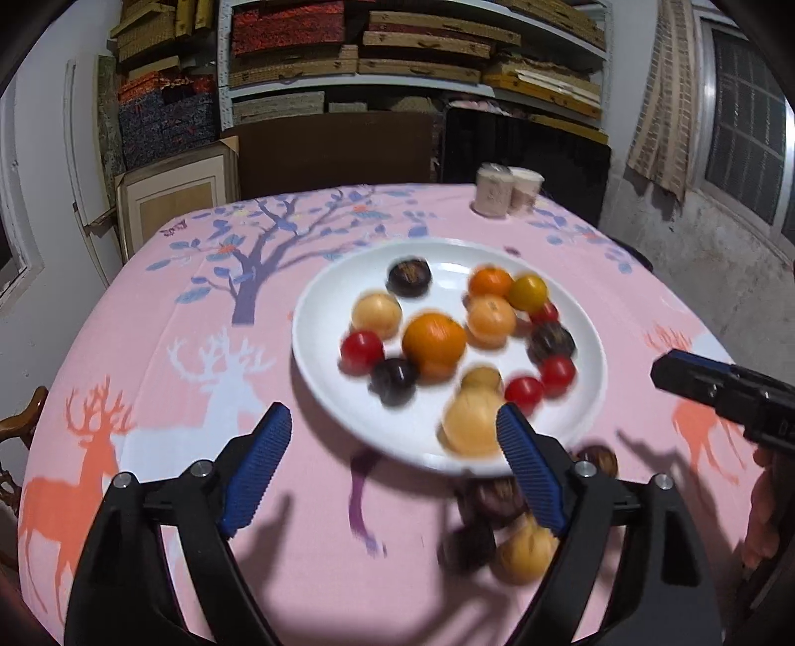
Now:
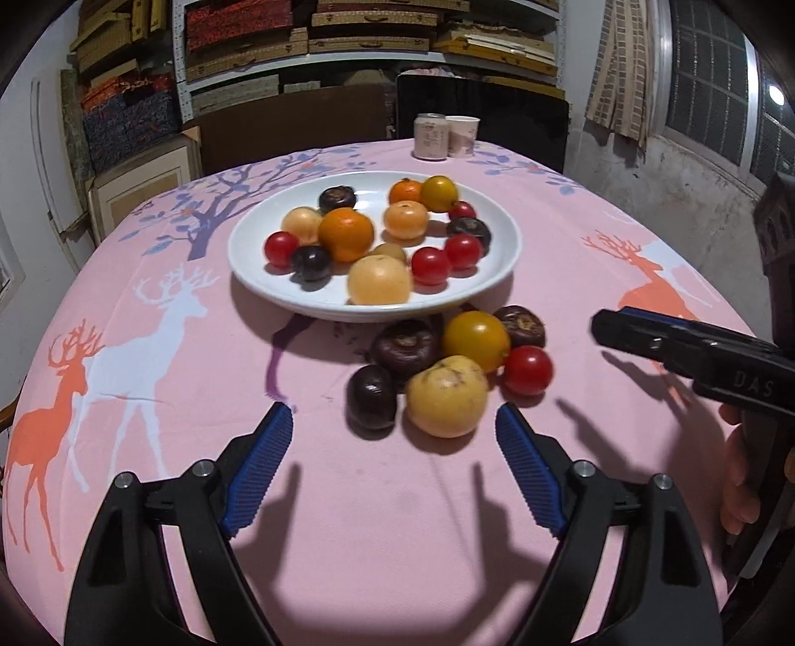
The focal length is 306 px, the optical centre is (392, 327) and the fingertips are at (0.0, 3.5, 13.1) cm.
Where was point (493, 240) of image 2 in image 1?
[577, 356]
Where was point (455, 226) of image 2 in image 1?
[543, 337]
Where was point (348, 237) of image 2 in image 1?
[440, 352]
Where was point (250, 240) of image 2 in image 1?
[315, 326]
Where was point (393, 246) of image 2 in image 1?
[485, 364]
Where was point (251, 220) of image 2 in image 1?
[314, 297]
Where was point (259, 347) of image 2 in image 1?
[335, 468]
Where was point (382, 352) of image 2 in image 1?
[480, 500]
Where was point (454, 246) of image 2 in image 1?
[549, 371]
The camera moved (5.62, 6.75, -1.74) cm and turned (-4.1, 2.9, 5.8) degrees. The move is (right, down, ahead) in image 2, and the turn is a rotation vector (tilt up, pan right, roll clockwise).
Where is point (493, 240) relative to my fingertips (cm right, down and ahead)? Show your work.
Match in image 1: (577, 356)
Lens distortion: too large to triangulate
Depth ≈ 26.2 cm
Right of the camera ≈ 9.2 cm
Down from the camera ≈ -8.0 cm
Offset = (right, down, depth) − fingertips = (9.2, -8.0, 26.2) − (0.0, 3.5, 13.1) = (9.2, -11.5, 13.1) cm
Would closing now pinch that exact spot? no
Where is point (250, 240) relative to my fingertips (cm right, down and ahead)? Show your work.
Match in image 1: (315, 326)
Lens distortion: too large to triangulate
Depth ≈ 24.9 cm
Right of the camera ≈ -13.0 cm
Down from the camera ≈ -7.9 cm
Offset = (right, down, depth) − fingertips = (-13.0, -7.9, 24.9) − (0.0, 3.5, 13.1) = (-13.0, -11.4, 11.8) cm
Would closing now pinch that exact spot? no
